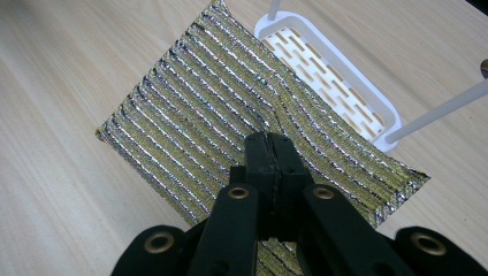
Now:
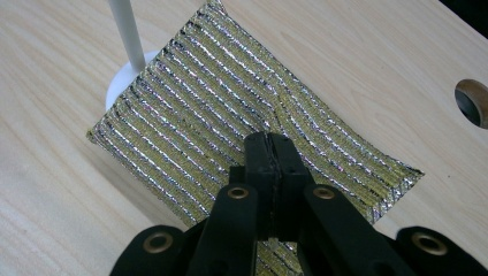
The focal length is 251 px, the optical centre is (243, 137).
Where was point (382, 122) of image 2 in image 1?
[419, 77]
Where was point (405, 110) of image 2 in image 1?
[437, 73]
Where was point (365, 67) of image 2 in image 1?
[408, 42]
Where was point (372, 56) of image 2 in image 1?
[413, 36]
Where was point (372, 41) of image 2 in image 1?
[414, 27]
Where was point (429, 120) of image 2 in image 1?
[457, 81]
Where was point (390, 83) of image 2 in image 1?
[427, 54]
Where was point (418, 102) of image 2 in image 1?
[448, 69]
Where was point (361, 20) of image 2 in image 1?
[407, 13]
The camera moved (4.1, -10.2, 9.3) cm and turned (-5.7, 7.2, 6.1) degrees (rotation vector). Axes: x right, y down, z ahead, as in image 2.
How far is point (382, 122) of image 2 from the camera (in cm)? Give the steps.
In image 1: (419, 77)
Lens distortion: small
With the camera's turn undone = (419, 77) rotated by (5.7, -7.2, -6.1) degrees = (372, 39)
Shift in y = 39 - 122 = -83 px
Pixels from centre = 39 - 137 = -98 px
Depth = (focal length * move down - pixels from centre * move ahead) / shift = (251 * (-10.2) - (-98) * 9.3) / (-83) = (-2560.2 - (-911.4)) / (-83) = -1648.8 / (-83) = 19.9 cm
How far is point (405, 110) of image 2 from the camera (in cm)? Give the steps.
In image 1: (437, 73)
Lens distortion: small
With the camera's turn undone = (437, 73) rotated by (5.7, -7.2, -6.1) degrees = (388, 34)
Shift in y = 34 - 110 = -76 px
Pixels from centre = 34 - 137 = -103 px
Depth = (focal length * move down - pixels from centre * move ahead) / shift = (251 * (-10.2) - (-103) * 9.3) / (-76) = (-2560.2 - (-957.9)) / (-76) = -1602.3 / (-76) = 21.1 cm
